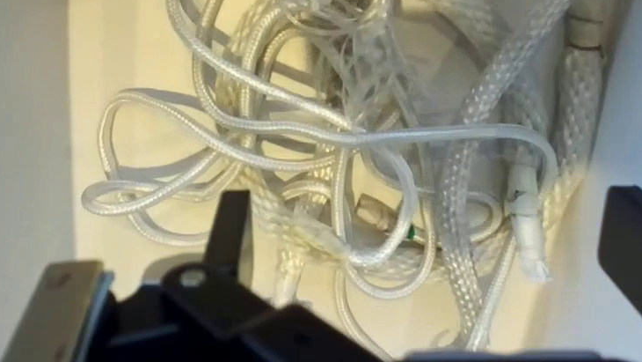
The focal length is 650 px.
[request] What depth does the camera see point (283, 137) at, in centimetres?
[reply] 31.1 centimetres.
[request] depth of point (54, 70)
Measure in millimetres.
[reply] 324 millimetres.
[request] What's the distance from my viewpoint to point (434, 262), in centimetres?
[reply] 32.0 centimetres.
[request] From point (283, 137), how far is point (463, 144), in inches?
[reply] 3.4 inches.
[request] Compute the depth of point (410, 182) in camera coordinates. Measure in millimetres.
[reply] 285 millimetres.
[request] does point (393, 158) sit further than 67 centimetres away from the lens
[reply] No.
